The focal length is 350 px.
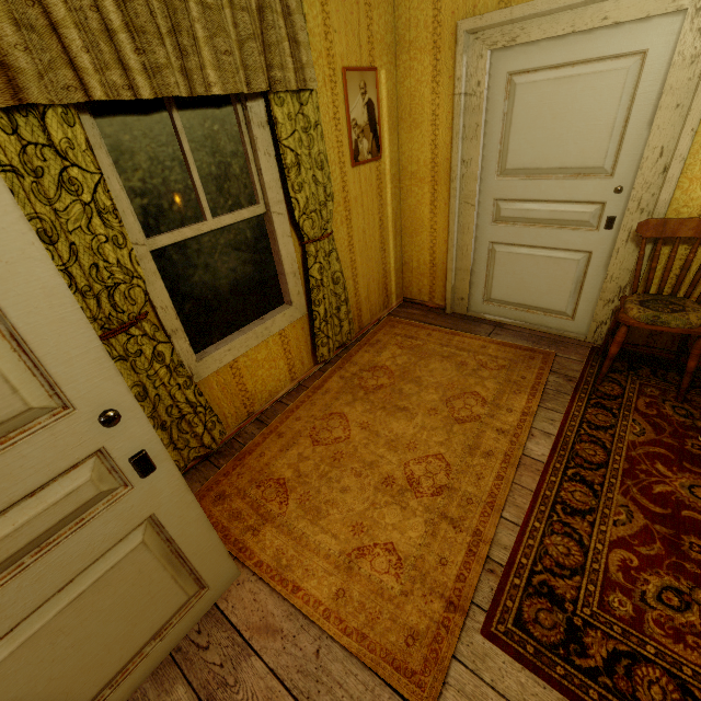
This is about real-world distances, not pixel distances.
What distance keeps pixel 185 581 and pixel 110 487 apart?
665 mm

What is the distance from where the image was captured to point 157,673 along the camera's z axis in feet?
4.98

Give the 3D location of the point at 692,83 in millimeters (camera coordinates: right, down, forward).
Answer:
(1982, -1544, 2029)

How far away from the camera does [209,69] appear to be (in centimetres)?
168

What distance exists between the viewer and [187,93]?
5.41 feet

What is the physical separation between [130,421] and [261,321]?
1.53 meters

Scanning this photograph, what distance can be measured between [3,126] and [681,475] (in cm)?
351

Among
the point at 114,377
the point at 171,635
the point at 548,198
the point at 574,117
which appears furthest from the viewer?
the point at 548,198

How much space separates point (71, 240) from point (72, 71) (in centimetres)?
62

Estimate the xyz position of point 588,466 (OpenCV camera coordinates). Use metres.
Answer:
(1.42, 0.69, 2.09)

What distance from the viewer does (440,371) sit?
2965 mm

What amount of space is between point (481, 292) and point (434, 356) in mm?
939

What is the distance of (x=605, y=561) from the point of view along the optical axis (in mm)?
1666

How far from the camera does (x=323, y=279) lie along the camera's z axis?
2.75m

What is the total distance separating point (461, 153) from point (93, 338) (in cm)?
305

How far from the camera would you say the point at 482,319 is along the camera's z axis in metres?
3.62

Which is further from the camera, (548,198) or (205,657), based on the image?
(548,198)

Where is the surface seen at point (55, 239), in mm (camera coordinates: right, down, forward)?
(-1207, -454, 1433)

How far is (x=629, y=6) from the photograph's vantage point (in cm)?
203

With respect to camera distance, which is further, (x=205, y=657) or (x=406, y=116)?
(x=406, y=116)

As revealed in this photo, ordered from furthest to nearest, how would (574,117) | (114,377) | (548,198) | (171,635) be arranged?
(548,198) > (574,117) > (171,635) > (114,377)

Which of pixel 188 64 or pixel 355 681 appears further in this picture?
pixel 188 64

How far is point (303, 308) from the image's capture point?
282 centimetres
